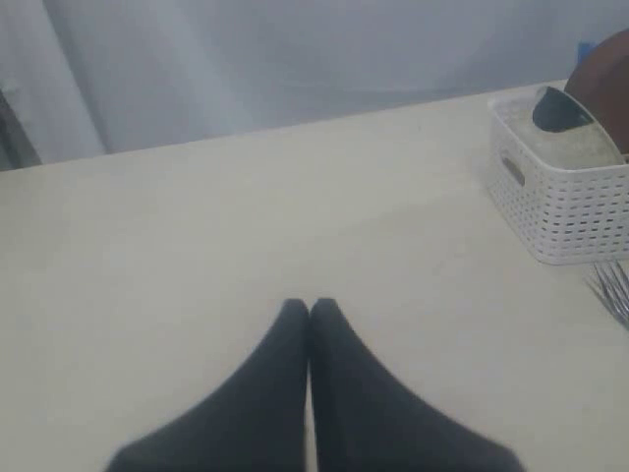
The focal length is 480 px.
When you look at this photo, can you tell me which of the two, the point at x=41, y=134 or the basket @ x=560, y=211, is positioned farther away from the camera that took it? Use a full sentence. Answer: Checking the point at x=41, y=134 against the basket @ x=560, y=211, the farther from the camera turns out to be the point at x=41, y=134.
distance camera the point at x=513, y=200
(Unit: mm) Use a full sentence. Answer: The point at x=513, y=200 lies at roughly 413 mm from the camera.
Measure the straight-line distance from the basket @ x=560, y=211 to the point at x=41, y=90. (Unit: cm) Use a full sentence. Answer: A straight line from the basket @ x=560, y=211 to the point at x=41, y=90 would be 64.4 cm long.
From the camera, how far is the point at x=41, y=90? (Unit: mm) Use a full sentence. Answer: The point at x=41, y=90 lies at roughly 658 mm from the camera.
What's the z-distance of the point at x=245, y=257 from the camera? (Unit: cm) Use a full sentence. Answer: Measured from the camera, the point at x=245, y=257 is 43.3 cm away.
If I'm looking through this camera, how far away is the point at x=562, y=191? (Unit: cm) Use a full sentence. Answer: The estimated depth of the point at x=562, y=191 from the camera is 35.2 cm.
